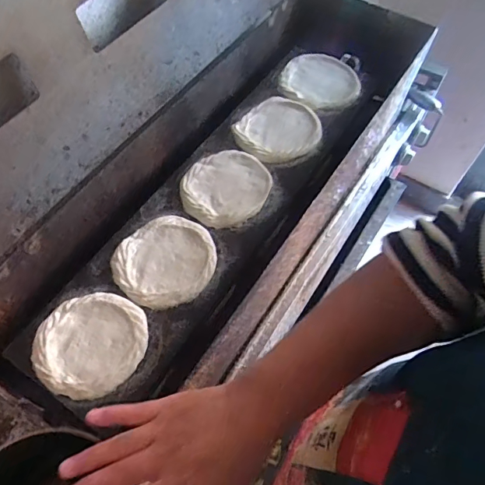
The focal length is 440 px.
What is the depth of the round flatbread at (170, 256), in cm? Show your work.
Edges: (110, 262), (217, 262)
Actual size ≈ 15.2 cm
Apparent size = 217 - 110 = 107 px
Distance from the camera = focal length * actual size / apparent size = 440 * 15.2 / 107 = 62.5 cm
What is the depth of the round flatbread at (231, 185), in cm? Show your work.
Edges: (179, 187), (272, 187)
Actual size ≈ 14.6 cm
Apparent size = 272 - 179 = 93 px
Distance from the camera = focal length * actual size / apparent size = 440 * 14.6 / 93 = 69.1 cm
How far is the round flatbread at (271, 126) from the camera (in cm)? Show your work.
Edges: (231, 130), (322, 130)
Actual size ≈ 15.7 cm
Apparent size = 322 - 231 = 91 px
Distance from the camera = focal length * actual size / apparent size = 440 * 15.7 / 91 = 75.9 cm
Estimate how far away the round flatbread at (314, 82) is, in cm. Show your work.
Edges: (277, 83), (361, 83)
Actual size ≈ 15.5 cm
Apparent size = 361 - 277 = 84 px
Distance from the camera = focal length * actual size / apparent size = 440 * 15.5 / 84 = 81.2 cm
